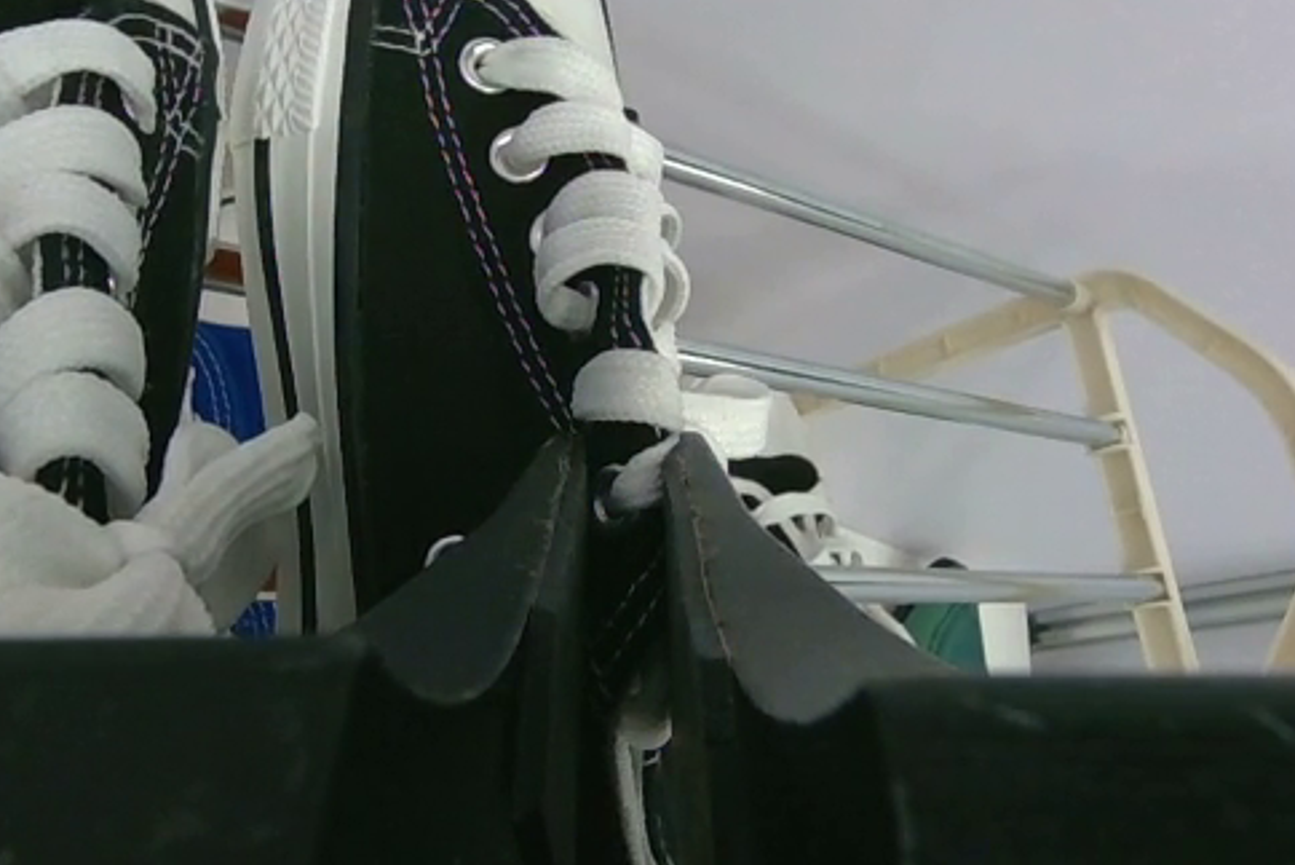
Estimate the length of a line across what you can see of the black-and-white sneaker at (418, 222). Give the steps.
Actual size ≈ 6.4 cm
Edges: (245, 242), (660, 196)
Size in pixels = √((660 - 245)² + (242 - 196)²) = 418 px
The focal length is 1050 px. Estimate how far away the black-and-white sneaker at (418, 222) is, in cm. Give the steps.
Depth = focal length × actual size / size in pixels = 1050 × 6.4 / 418 = 16.1 cm
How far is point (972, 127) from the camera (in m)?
0.42
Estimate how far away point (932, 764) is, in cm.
3.2
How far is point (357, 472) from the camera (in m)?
0.15
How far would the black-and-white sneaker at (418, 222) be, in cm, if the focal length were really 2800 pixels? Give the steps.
Depth = focal length × actual size / size in pixels = 2800 × 6.4 / 418 = 42.9 cm
